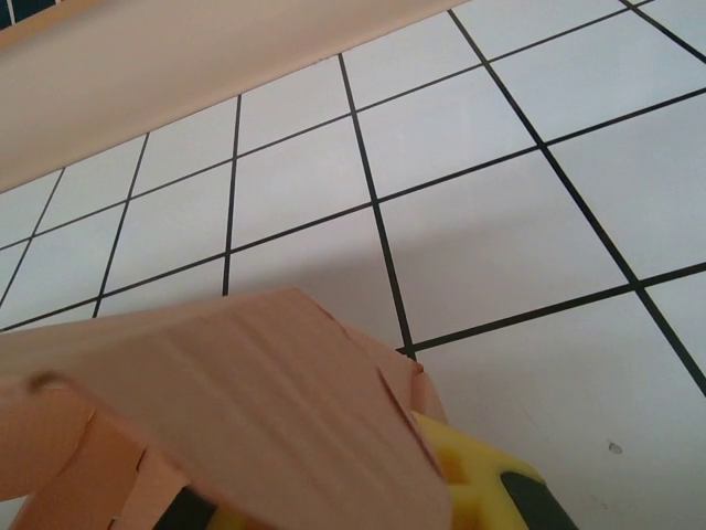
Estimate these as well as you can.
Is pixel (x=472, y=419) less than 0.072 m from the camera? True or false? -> false
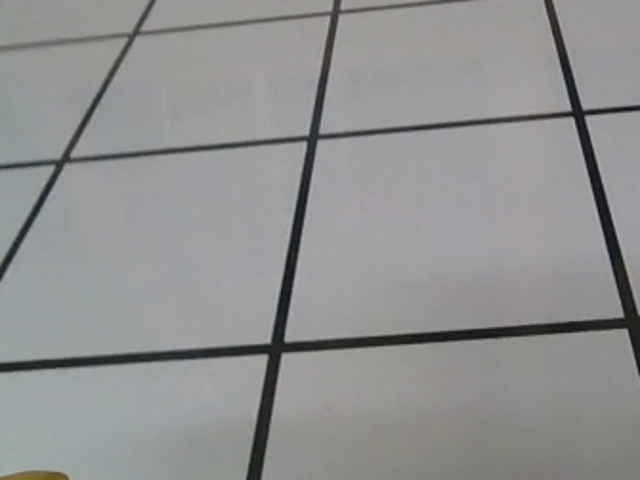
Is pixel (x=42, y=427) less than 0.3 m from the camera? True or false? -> true
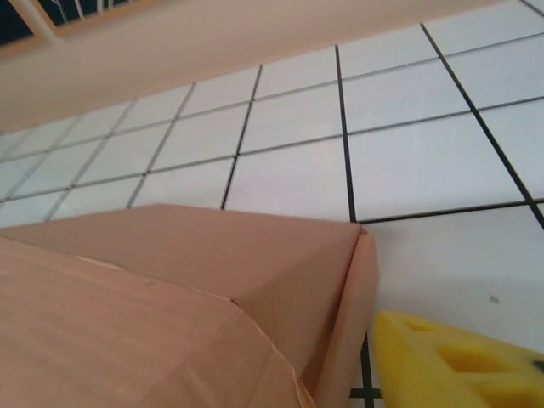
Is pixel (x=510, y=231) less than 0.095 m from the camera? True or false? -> false
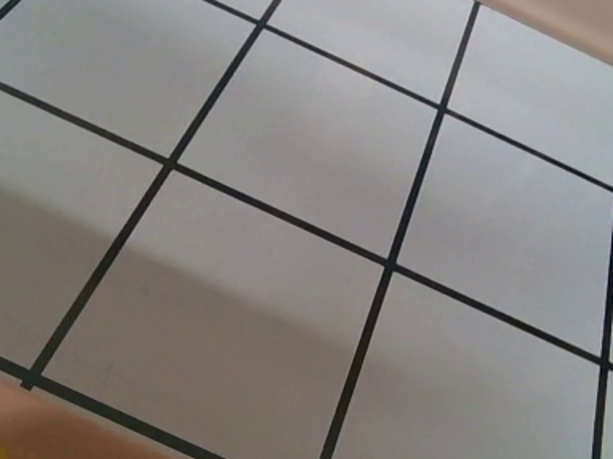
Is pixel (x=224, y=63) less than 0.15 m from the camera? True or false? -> false
